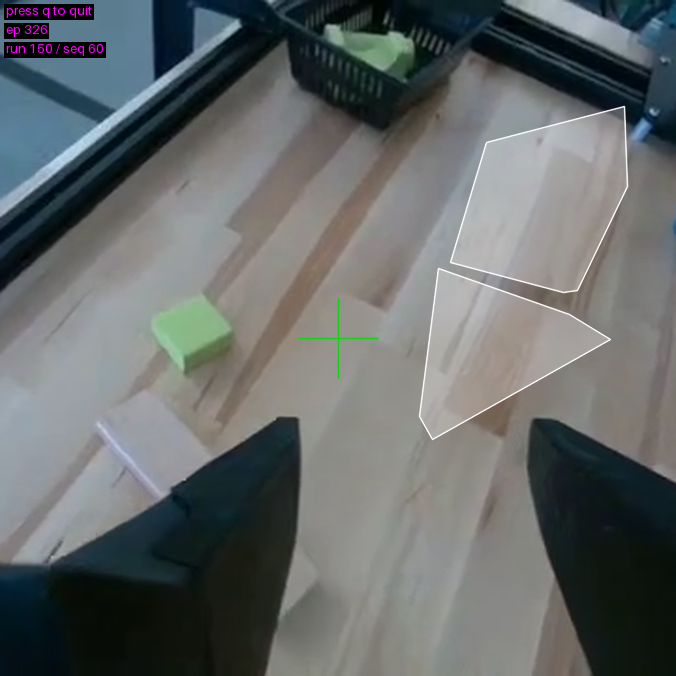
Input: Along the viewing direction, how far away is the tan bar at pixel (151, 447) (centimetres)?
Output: 28.0 centimeters.
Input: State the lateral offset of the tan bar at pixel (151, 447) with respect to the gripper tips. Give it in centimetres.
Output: 11.2 centimeters left.
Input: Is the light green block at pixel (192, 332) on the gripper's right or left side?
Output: Left.
